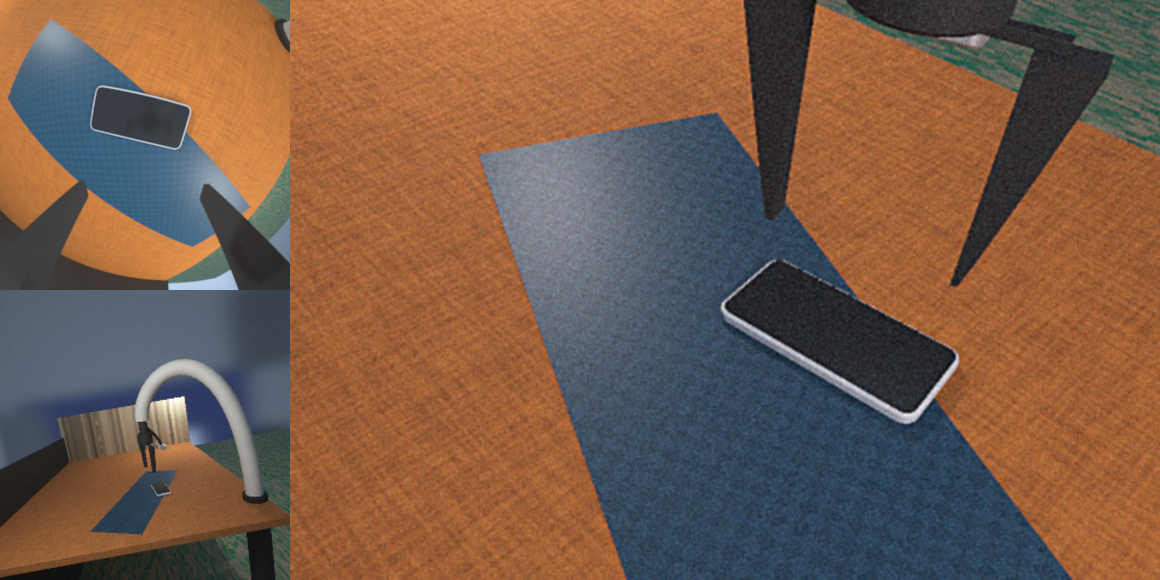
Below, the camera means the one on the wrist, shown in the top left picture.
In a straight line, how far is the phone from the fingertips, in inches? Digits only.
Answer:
4.6
